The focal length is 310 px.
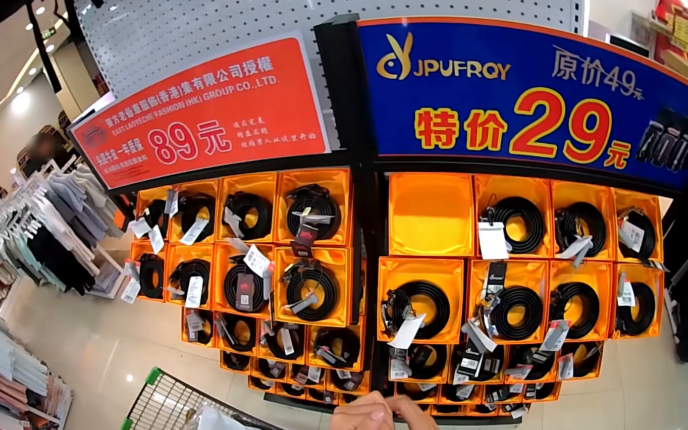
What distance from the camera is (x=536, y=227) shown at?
485 mm

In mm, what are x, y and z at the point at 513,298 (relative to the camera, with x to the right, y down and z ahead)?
(305, 139, 477)

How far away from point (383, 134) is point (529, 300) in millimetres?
380

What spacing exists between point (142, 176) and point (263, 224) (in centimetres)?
32.0

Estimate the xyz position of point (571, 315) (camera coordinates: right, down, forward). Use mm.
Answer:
(440, 173, 451)

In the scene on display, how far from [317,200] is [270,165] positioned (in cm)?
11.2

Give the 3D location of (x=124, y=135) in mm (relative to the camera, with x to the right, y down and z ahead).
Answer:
(-457, -189, 518)

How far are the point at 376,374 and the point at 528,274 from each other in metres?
0.897

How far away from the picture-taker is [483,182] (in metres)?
0.515

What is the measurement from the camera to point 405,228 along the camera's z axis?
581 mm

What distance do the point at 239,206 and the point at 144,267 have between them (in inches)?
13.63

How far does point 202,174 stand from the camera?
1.990 ft

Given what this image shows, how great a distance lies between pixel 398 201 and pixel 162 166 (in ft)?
1.606

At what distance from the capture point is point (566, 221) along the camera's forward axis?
0.462 m

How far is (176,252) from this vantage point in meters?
0.678

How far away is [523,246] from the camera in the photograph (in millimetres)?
477

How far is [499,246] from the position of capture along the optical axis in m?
0.464

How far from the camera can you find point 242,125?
1.581 ft
